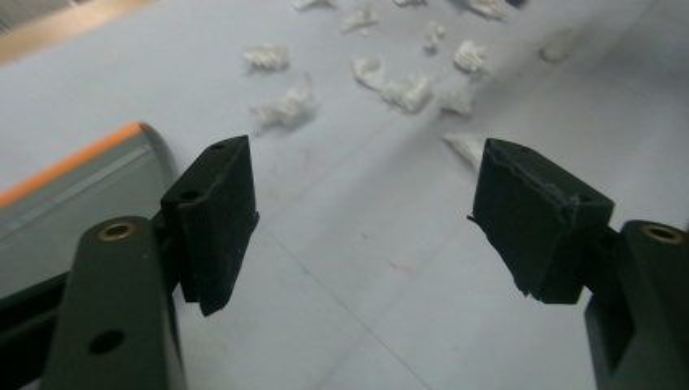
Measured point to point, the dustpan at pixel (73, 187) and point (550, 275) are 28.8 centimeters apart.
The direct distance between point (316, 257) and point (212, 189) works out to 14.4 centimeters.
Relative to the camera, point (366, 199) sits at a depth of 24.3 centimeters.
The dustpan at pixel (73, 187) lies at roughly 24.4 centimeters from the camera.
